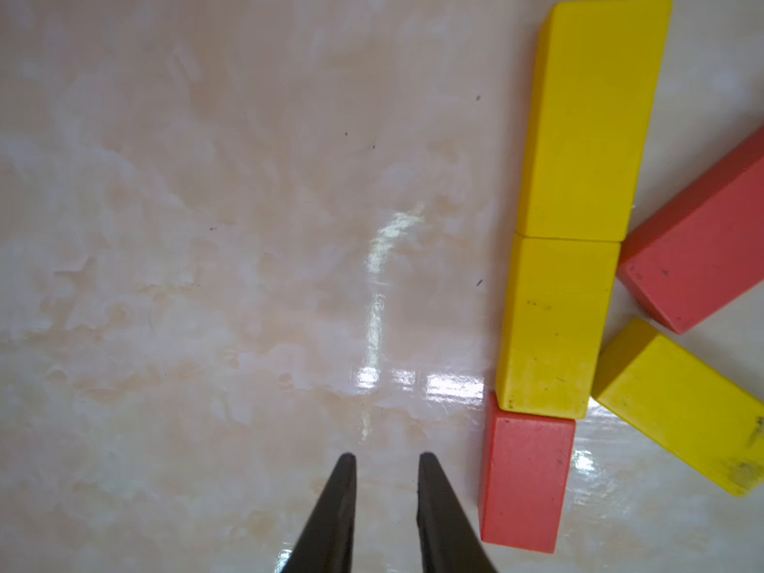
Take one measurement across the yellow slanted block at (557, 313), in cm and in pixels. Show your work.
True size: about 5.9 cm
Opposite edges: (544, 415), (567, 239)
Size in pixels = sqrt((567 - 544)^2 + (415 - 239)^2) = 177 px
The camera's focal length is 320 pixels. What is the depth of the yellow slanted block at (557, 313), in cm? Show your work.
Distance = focal length * true size / size in pixels = 320 * 5.9 / 177 = 10.7 cm
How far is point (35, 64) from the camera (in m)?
0.135
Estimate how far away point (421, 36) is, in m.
0.107
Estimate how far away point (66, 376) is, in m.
0.181
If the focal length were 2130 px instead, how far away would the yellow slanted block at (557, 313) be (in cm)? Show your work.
Distance = focal length * true size / size in pixels = 2130 * 5.9 / 177 = 71.0 cm
